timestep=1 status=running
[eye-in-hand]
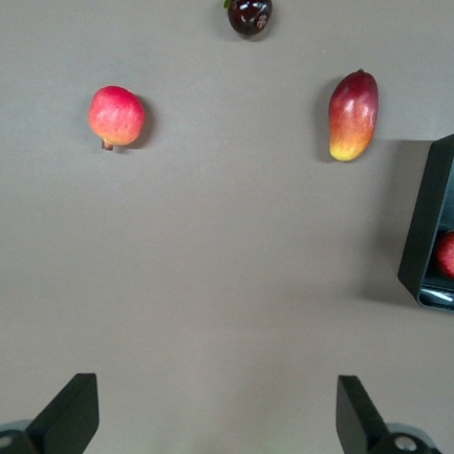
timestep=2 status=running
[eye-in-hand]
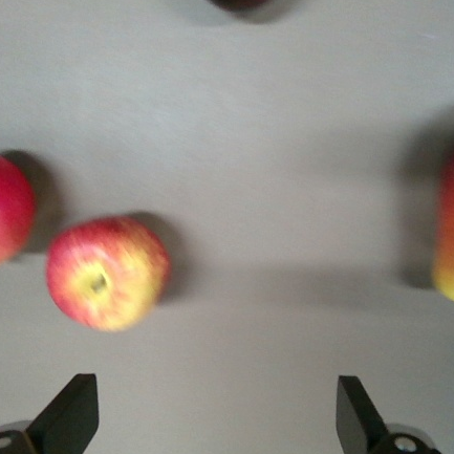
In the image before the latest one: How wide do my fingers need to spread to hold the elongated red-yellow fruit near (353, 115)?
It's about 65 mm across.

